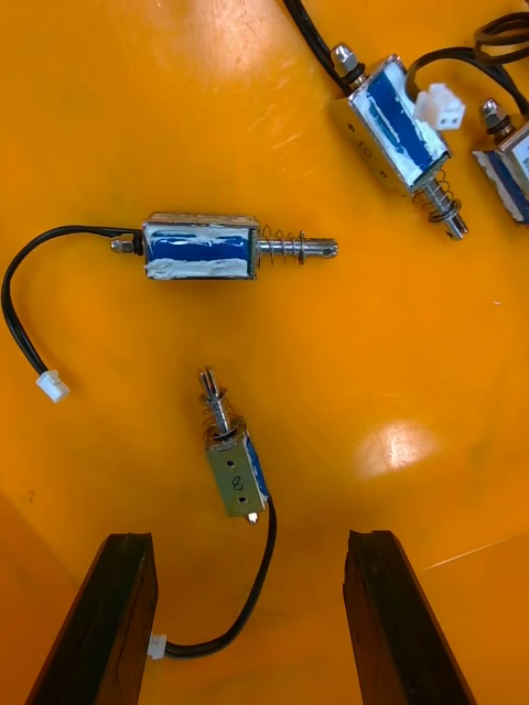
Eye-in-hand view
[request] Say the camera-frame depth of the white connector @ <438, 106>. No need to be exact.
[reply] 102 mm
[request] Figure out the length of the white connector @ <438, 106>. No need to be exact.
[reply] 12 mm
